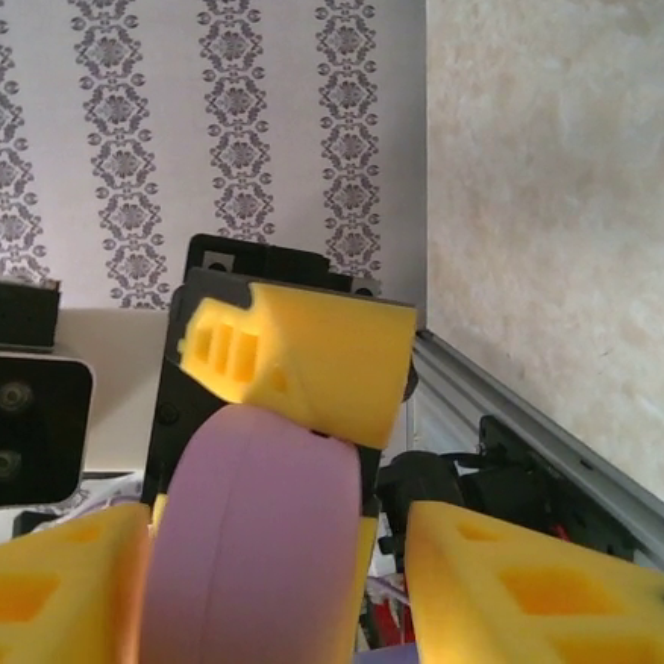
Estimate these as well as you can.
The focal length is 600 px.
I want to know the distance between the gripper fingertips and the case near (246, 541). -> I estimate 0.5 in.
